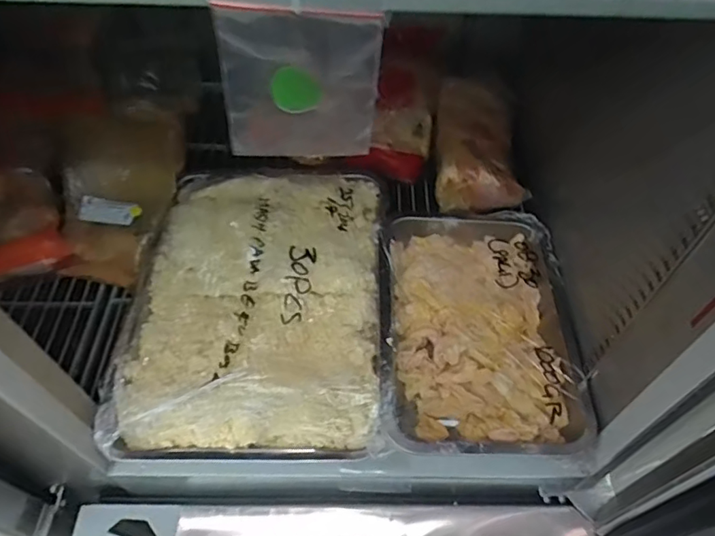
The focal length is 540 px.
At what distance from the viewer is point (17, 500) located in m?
0.567

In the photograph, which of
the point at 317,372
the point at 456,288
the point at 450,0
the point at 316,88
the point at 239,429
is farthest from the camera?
the point at 456,288

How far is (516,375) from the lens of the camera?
0.568 m

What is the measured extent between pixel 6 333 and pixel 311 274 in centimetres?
29.7

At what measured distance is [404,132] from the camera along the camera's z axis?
751 mm

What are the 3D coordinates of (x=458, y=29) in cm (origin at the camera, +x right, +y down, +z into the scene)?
(15.0, -35.1, 79.2)

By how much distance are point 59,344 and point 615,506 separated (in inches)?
25.56

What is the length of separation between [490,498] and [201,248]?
1.415ft

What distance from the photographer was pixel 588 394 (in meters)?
0.534

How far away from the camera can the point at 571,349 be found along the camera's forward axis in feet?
1.857

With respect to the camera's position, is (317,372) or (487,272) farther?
(487,272)

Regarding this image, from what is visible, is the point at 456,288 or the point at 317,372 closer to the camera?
the point at 317,372

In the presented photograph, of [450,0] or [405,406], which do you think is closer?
[450,0]

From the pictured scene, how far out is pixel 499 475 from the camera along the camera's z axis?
0.555 meters

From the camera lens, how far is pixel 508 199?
0.682 meters

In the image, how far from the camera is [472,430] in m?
0.545

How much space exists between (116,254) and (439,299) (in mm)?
395

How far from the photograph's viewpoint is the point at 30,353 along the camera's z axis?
43.6 centimetres

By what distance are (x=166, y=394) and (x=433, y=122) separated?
50.7 centimetres

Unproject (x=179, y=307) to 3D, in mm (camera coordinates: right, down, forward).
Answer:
(-197, 44, 612)

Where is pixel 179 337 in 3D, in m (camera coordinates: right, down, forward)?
(-0.192, 0.076, 0.598)

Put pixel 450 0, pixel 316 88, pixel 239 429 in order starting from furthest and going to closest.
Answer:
pixel 239 429 > pixel 316 88 > pixel 450 0
